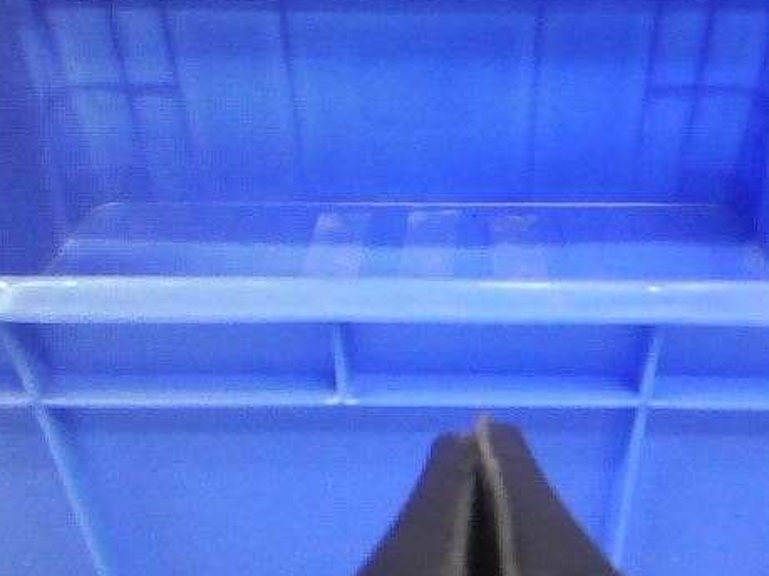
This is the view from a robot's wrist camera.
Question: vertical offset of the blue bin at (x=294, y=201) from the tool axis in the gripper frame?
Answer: down by 0.061 m

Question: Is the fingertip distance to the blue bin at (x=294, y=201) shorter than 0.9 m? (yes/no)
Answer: yes

